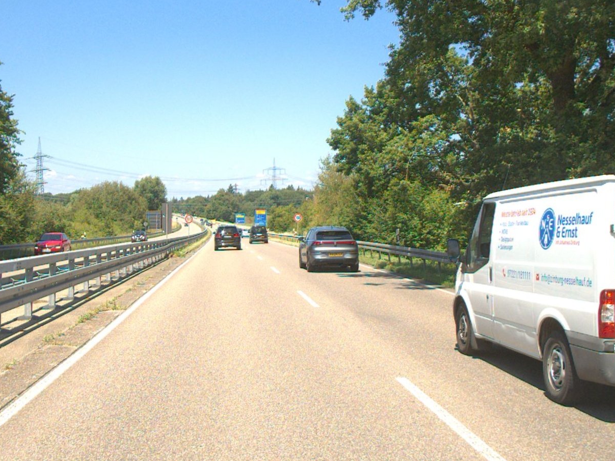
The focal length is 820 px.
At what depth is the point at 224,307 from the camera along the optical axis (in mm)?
15897

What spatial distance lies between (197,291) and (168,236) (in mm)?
31735

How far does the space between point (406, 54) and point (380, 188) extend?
74.8 feet

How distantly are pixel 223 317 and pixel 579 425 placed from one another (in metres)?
8.43

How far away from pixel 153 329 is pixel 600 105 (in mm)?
14881

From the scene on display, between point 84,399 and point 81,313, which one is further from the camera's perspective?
point 81,313

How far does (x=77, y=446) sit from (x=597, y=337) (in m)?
4.34

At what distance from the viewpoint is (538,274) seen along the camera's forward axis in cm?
814

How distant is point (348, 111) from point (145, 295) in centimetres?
3944

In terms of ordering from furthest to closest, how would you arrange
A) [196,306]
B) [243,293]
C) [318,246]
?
1. [318,246]
2. [243,293]
3. [196,306]

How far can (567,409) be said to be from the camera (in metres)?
7.22

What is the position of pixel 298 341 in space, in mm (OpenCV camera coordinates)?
(-130, 1441, 11252)

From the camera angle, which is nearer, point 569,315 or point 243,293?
point 569,315

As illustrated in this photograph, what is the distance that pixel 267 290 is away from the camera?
66.3ft

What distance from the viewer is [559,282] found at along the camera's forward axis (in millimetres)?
7670

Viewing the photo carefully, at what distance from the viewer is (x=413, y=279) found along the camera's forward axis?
24.4 metres

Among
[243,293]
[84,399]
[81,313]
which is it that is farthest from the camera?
[243,293]

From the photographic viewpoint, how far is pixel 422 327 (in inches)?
516

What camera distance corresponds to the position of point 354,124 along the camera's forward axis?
171 ft

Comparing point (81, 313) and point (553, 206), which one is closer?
point (553, 206)

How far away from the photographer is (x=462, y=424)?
6616 mm

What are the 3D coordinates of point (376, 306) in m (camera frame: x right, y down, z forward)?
(1.34, 1.43, 16.26)

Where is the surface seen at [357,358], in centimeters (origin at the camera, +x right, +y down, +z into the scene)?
(59, 144, 980)
